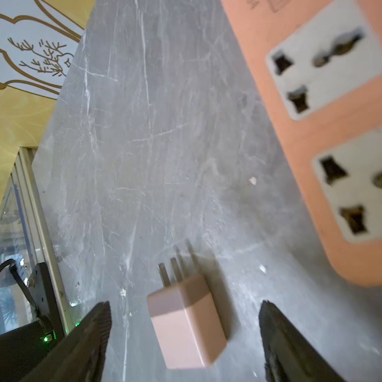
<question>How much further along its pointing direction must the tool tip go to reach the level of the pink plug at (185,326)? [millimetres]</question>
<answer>19 mm from the fingertips.</answer>
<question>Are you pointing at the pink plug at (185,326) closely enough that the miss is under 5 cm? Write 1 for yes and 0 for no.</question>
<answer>1</answer>
